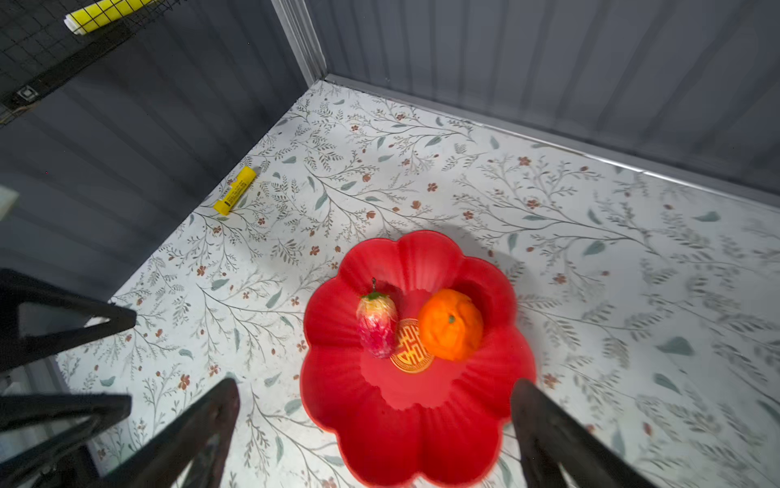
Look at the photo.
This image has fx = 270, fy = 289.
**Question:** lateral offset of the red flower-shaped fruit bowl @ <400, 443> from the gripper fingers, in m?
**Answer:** Right by 0.027 m

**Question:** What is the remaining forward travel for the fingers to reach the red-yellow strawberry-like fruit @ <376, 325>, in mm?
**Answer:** 181 mm

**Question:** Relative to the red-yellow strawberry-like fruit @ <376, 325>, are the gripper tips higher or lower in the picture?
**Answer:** Lower

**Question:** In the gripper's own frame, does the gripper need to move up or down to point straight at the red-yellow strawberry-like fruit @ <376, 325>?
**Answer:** Down

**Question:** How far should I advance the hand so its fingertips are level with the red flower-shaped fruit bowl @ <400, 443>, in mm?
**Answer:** 100 mm

